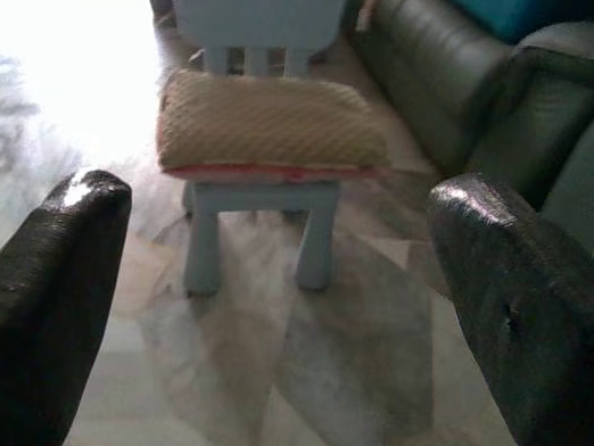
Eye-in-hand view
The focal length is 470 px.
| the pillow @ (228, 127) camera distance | 33.7 inches |
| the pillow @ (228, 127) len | 17.0 inches |
